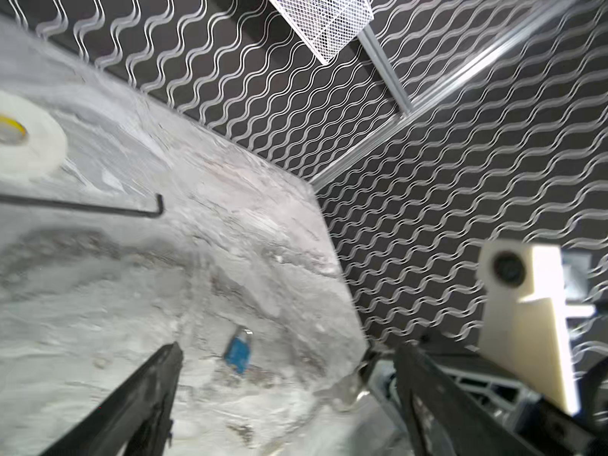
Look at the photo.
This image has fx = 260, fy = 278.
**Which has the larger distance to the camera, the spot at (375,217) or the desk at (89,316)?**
The spot at (375,217).

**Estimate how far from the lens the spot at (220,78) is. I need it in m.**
About 0.560 meters.

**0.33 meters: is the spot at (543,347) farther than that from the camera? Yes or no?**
No.

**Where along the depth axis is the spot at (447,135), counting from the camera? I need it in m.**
About 0.745 meters.

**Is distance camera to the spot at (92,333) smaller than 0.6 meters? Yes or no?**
Yes.

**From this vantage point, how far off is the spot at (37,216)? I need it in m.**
About 0.279 meters.

